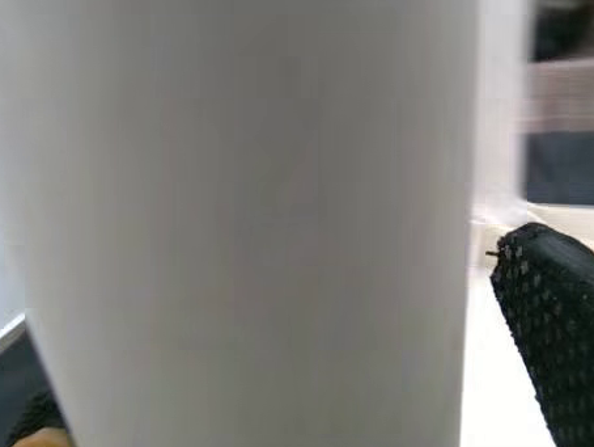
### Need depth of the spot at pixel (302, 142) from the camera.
5.3 cm

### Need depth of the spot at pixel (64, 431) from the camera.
6.5 cm

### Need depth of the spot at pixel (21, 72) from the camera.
5.5 cm

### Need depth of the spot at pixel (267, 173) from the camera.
5.3 cm

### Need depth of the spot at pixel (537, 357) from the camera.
7.6 cm

